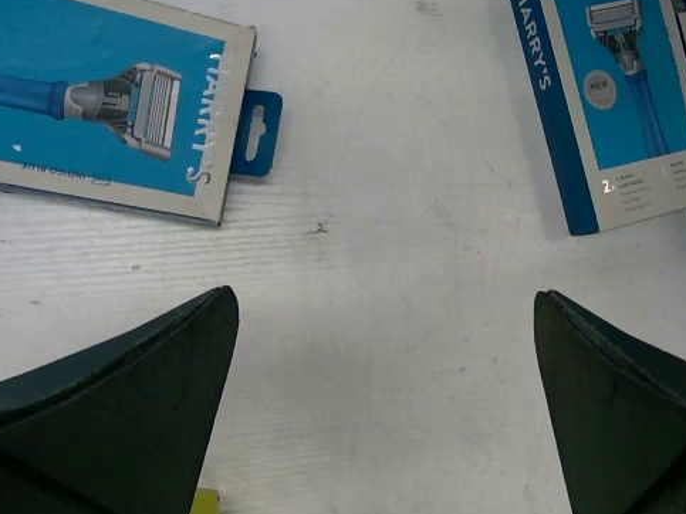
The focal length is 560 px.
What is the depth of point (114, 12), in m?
0.292
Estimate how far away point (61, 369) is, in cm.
8.9
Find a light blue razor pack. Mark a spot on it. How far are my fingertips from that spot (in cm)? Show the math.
Where the fingertips would meet: at (387, 299), depth ~ 14.9 cm
Light blue razor pack: at (597, 22), depth ~ 38.8 cm
Ahead = object depth - fingertip depth = 38.8 - 14.9 = 23.9 cm
Right of the fingertips ~ 13.9 cm
Down from the fingertips ~ -16.6 cm
Distance = sqrt(ahead**2 + right**2 + down**2) = sqrt(23.9**2 + 13.9**2 + (-16.6)**2) = 32.2 cm
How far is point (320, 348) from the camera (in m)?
0.344
